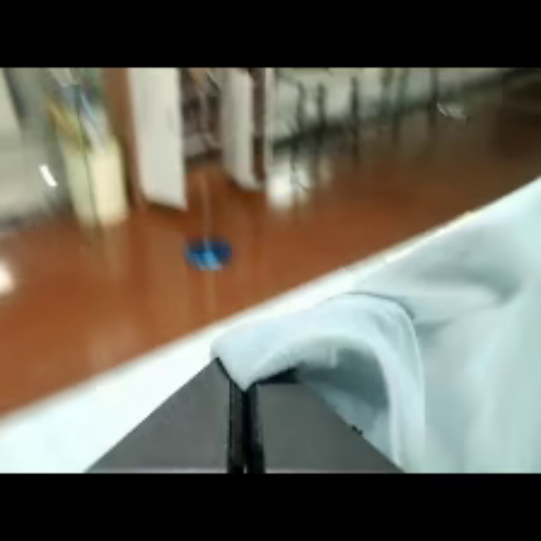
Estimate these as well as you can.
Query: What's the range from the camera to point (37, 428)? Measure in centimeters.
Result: 88.3 centimeters.
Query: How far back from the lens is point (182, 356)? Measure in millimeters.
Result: 1023 millimeters.
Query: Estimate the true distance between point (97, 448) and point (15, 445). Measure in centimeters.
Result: 12.2 centimeters.
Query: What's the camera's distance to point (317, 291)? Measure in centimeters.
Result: 119.7 centimeters.
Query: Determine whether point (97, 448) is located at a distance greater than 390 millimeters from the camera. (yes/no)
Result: Yes.
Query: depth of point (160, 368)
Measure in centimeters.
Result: 99.6 centimeters.
